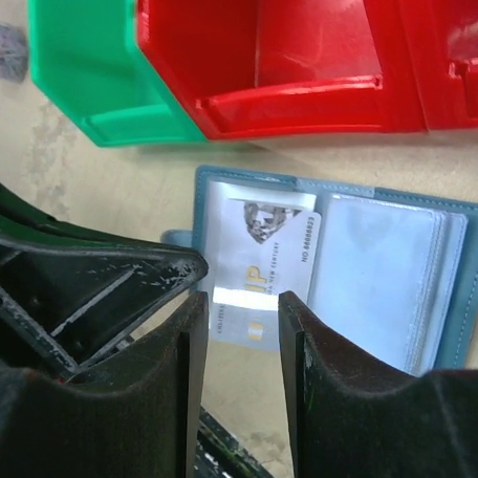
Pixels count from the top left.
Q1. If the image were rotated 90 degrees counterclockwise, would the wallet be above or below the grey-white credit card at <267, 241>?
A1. above

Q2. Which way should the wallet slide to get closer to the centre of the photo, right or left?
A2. left

